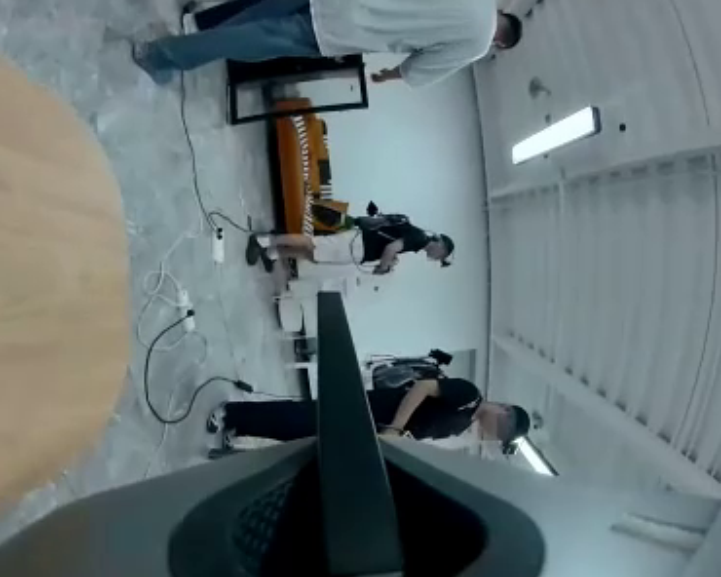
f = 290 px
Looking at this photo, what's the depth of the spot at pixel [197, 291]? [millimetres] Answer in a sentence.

The camera is separated from the spot at pixel [197, 291] by 1388 millimetres.

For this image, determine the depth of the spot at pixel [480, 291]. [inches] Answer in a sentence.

The estimated depth of the spot at pixel [480, 291] from the camera is 153.1 inches.

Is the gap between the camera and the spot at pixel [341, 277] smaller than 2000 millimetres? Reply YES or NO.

NO

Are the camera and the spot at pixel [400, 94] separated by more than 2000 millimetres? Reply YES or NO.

YES

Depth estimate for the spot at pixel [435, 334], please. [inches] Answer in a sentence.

The distance from the camera to the spot at pixel [435, 334] is 156.8 inches.

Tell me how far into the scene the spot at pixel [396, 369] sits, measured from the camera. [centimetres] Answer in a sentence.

Along the camera's viewing axis, the spot at pixel [396, 369] is 165.3 centimetres out.

